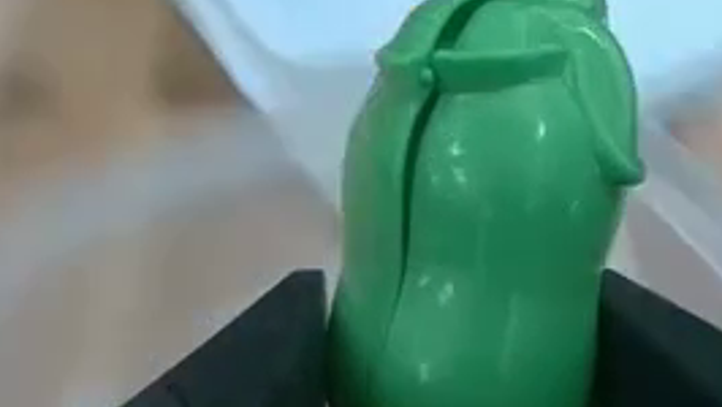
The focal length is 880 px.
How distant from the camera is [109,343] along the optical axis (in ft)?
0.654

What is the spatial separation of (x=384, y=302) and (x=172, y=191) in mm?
149

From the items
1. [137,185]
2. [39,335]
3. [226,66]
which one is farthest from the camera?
[226,66]

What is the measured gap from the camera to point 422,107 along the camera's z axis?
0.275 ft

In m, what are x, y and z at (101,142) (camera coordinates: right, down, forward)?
(-0.069, -0.016, 0.234)

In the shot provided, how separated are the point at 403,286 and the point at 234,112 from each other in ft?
0.551

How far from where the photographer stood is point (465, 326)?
0.276 feet

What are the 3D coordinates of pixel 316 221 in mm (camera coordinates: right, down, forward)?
(-11, 4, 226)

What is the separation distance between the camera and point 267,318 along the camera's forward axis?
8.9cm

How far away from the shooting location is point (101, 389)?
19.2 centimetres

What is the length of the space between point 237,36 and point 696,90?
0.141 m

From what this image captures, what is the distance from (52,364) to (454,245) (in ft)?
0.453

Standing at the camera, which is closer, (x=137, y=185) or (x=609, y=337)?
(x=609, y=337)

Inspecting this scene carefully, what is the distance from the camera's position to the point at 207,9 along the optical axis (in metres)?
0.261

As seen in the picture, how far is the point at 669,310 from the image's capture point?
0.300 ft

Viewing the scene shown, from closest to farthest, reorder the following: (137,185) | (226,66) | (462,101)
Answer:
1. (462,101)
2. (137,185)
3. (226,66)

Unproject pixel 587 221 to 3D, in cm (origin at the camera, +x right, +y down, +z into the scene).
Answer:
(2.2, 0.2, 8.4)

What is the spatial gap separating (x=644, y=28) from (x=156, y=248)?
0.554 ft

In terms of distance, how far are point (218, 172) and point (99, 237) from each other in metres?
0.035

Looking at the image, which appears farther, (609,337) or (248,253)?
(248,253)

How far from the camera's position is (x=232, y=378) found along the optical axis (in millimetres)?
75

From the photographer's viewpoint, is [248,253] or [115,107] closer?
[248,253]

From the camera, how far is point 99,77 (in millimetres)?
248
